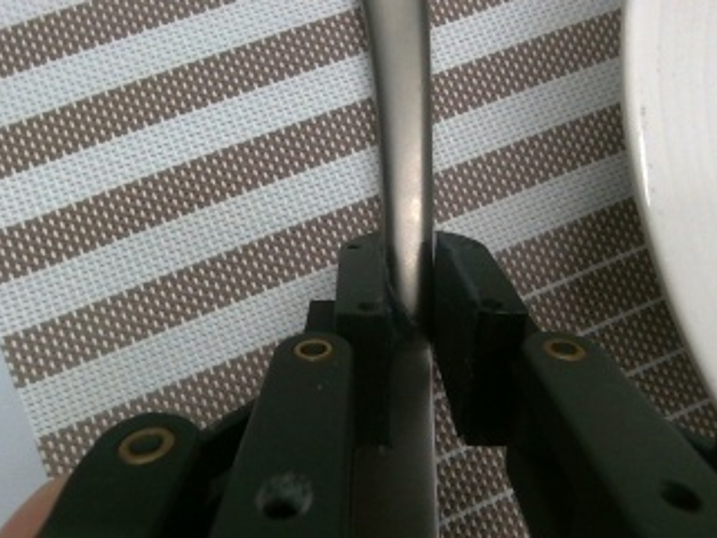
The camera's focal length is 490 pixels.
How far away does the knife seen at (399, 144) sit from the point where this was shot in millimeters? 100 millimetres.
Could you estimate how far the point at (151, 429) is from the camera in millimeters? The camera is 60 millimetres from the point at (151, 429).
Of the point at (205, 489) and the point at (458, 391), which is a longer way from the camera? It's the point at (458, 391).
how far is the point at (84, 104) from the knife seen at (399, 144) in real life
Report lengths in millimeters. Just about 74 millimetres.
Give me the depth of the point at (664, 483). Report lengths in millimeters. I'd say 49 millimetres.
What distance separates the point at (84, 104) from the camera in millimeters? Approximately 112 millimetres.
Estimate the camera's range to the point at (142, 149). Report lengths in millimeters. About 111 millimetres from the camera.
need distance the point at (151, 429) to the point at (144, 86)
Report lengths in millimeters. They're about 85 millimetres apart.
